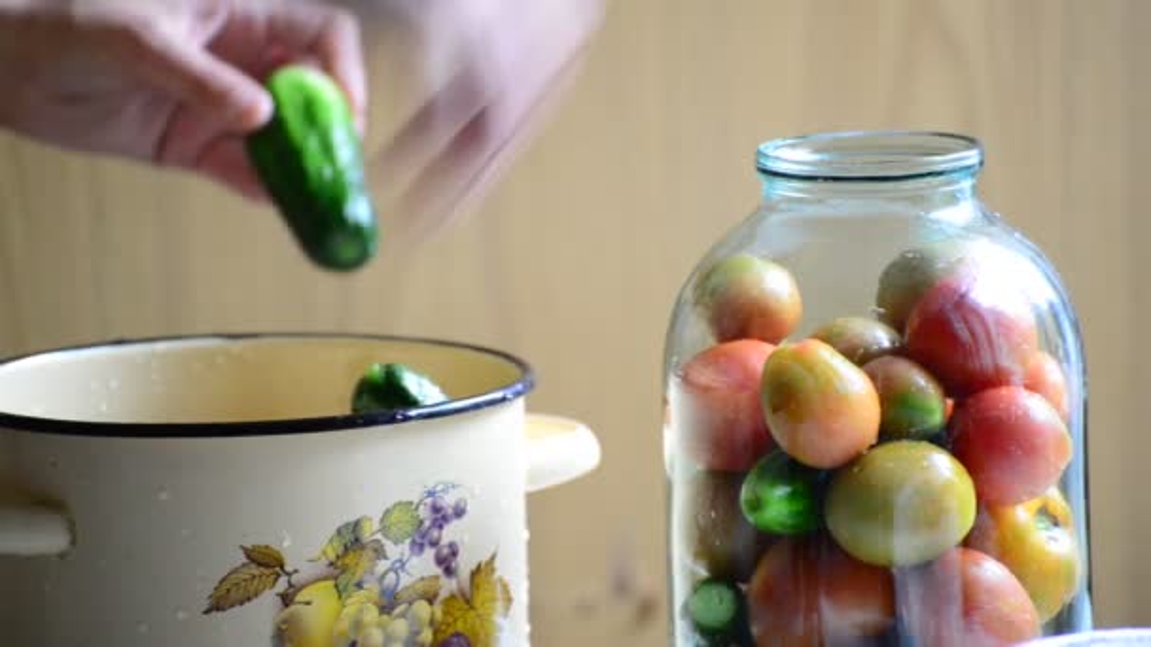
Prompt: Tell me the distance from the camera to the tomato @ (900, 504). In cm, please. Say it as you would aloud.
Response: eighty-seven centimetres

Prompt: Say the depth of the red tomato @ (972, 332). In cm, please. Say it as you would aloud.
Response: ninety centimetres

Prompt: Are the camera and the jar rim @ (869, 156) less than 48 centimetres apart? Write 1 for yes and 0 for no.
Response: 0

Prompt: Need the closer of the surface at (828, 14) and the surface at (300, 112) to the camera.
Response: the surface at (300, 112)

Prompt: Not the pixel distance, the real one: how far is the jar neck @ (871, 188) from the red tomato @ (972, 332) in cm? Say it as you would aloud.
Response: seven centimetres

